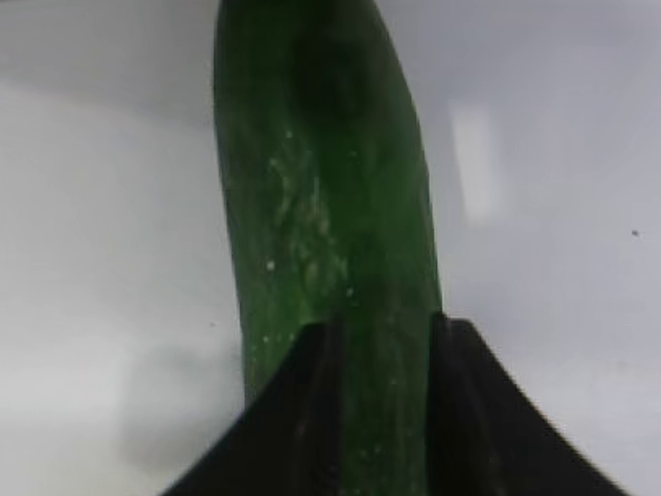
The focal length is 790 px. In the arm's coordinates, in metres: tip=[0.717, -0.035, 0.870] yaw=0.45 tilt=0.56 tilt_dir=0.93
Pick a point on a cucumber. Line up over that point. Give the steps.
Cucumber: at (329, 261)
Going straight down, the gripper lands at: (381, 366)
Error right in the image ≈ -0.007 m
Error up in the image ≈ 0.016 m
Image right, in the arm's axes = (cos(yaw), sin(yaw)) = (cos(0.45), sin(0.45)) = (0.900, 0.435)
Image up, in the arm's axes = (-sin(yaw), cos(yaw)) = (-0.435, 0.900)
Move = error right × image right + error up × image up = -0.007 × (0.900, 0.435) + 0.016 × (-0.435, 0.900) = (-0.013, 0.011) m
New position = tip + move = (0.717, -0.035) + (-0.013, 0.011) = (0.704, -0.024) m
Length of the move = √((-0.013)² + 0.011²) = 0.017 m
Lined up before moving (within 0.02 m)? 0.017 < 0.02, so yes
